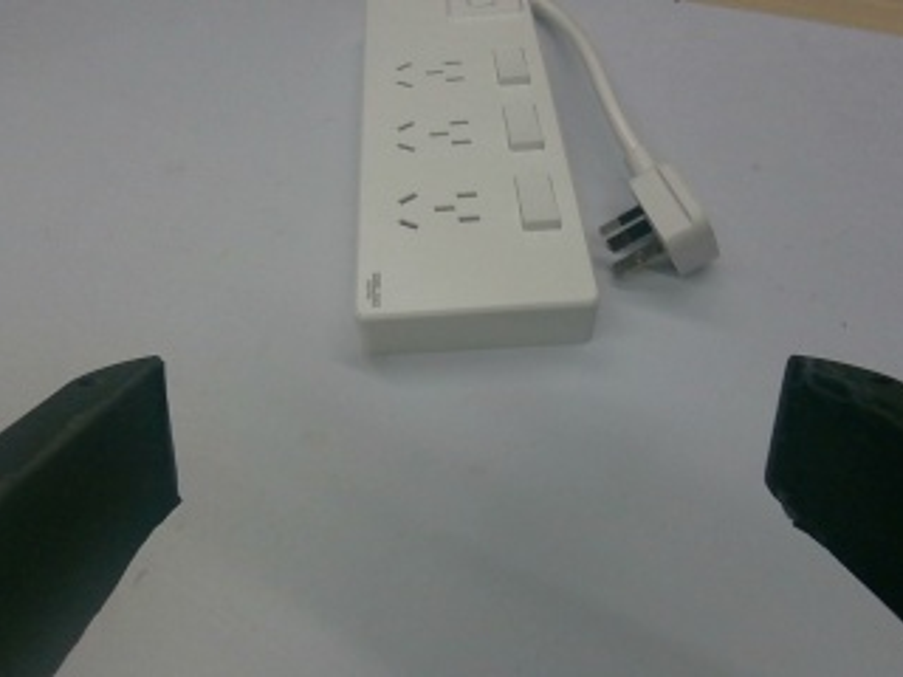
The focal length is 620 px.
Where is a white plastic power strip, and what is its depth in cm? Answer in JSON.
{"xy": [475, 275], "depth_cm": 22.1}
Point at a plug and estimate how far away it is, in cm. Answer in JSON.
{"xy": [658, 232], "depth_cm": 22.0}
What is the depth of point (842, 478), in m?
0.079
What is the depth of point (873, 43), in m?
0.310
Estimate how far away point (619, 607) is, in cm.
18.0
